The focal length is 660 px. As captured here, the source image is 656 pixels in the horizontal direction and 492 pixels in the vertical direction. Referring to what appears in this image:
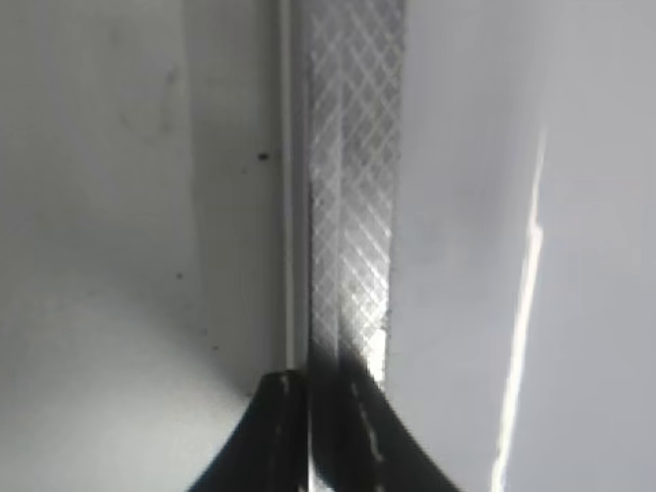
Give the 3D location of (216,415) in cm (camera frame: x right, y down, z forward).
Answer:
(-2.3, 3.4, 13.3)

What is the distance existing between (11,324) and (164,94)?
0.05 metres

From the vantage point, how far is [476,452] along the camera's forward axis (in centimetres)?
14.8

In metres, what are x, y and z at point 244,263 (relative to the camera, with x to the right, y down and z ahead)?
(-0.015, 0.003, 0.121)

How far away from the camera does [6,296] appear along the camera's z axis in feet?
0.37

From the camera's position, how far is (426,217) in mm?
122

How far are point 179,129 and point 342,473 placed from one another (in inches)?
2.37

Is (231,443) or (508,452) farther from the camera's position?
(508,452)

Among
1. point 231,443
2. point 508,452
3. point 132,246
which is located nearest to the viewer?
point 231,443

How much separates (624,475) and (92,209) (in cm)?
13.7

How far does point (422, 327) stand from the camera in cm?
13.0

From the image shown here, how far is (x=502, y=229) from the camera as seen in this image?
0.419 feet

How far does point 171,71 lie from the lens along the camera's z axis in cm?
10.7

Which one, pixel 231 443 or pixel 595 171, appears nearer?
pixel 231 443

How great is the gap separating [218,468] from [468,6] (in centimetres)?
8.0

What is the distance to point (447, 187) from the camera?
121mm

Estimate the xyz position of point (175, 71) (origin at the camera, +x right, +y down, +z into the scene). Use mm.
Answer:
(-25, -28, 107)

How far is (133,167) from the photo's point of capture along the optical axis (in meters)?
0.11

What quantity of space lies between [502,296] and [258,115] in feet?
0.20

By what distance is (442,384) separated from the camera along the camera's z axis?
13.7 cm

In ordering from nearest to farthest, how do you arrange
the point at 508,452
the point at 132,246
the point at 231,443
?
the point at 231,443 → the point at 132,246 → the point at 508,452

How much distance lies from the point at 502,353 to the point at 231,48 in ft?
0.27
